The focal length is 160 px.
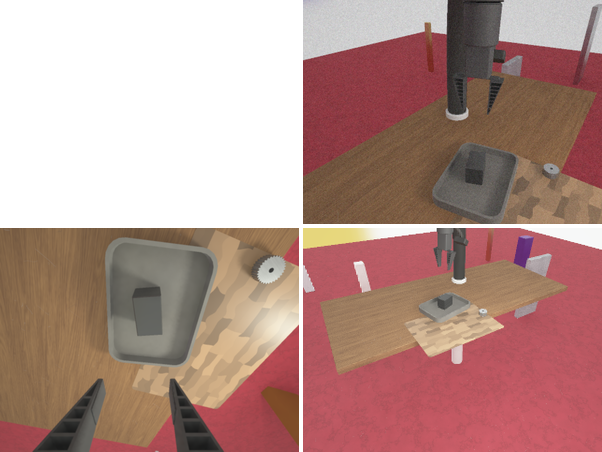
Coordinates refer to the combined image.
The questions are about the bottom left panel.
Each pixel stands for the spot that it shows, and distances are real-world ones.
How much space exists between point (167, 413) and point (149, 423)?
0.258 feet

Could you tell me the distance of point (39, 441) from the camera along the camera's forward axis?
2.095 m

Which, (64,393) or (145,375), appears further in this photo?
(64,393)

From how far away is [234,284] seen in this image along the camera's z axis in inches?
10.71

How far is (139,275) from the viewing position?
0.869 feet

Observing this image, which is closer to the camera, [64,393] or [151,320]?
[151,320]

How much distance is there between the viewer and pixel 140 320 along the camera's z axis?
0.824ft

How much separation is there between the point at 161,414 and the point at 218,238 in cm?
46.5

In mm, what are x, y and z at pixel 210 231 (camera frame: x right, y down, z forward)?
(92, -163, 232)

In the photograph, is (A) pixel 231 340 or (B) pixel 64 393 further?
(B) pixel 64 393

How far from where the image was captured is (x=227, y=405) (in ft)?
5.232

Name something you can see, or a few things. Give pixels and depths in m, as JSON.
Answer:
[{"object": "gear", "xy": [268, 268], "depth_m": 0.240}, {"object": "block", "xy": [148, 311], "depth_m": 0.242}, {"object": "tray", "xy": [178, 298], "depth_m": 0.284}]

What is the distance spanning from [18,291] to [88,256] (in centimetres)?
15.6

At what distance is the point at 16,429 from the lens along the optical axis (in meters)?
1.950

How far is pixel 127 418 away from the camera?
503mm

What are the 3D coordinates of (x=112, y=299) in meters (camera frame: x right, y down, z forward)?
(-0.068, -0.073, 0.279)

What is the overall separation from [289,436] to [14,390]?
9.070 ft

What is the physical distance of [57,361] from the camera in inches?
14.92
